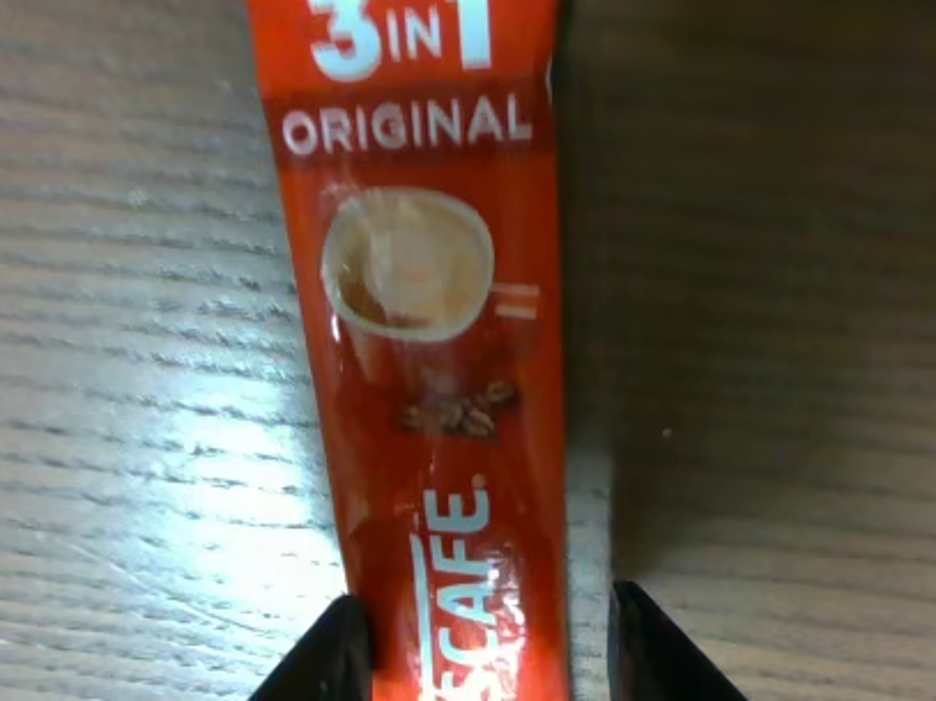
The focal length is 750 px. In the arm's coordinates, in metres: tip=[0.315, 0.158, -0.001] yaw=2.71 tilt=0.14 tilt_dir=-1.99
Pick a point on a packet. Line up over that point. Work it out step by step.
Packet: pixel (399, 51)
Spot straight below the gripper: (470, 654)
Gap right in the image ≈ -0.006 m
Gap up in the image ≈ 0.070 m
Image right, in the arm's axes = (cos(yaw), sin(yaw)) = (cos(2.71), sin(2.71)) = (-0.908, 0.418)
Image up, in the arm's axes = (-sin(yaw), cos(yaw)) = (-0.418, -0.908)
Move = gap right × image right + gap up × image up = -0.006 × (-0.908, 0.418) + 0.070 × (-0.418, -0.908) = (-0.024, -0.066) m
Goal = tip + move = (0.315, 0.158) + (-0.024, -0.066) = (0.291, 0.092) m
Length of the move = √((-0.024)² + (-0.066)²) = 0.070 m
Lined up before the move (within 0.02 m)? 0.070 ≥ 0.02, so no
